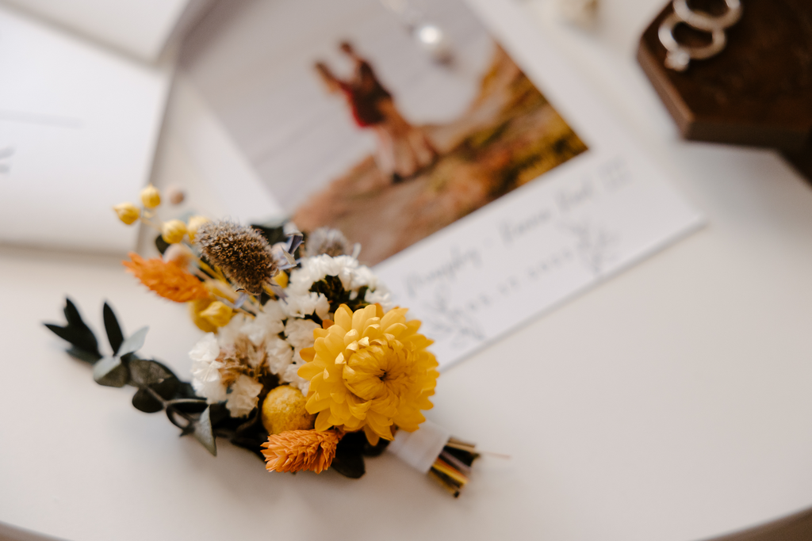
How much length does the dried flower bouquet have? 0.115 metres or so.
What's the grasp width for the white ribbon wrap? It's about 0.013 metres across.
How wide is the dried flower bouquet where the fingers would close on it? It's about 0.067 metres across.
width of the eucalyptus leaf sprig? Maybe 0.022 metres.
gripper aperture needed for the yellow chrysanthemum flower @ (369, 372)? About 0.033 metres.
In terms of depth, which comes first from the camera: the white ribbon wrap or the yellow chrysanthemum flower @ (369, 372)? Pretty sure it's the yellow chrysanthemum flower.
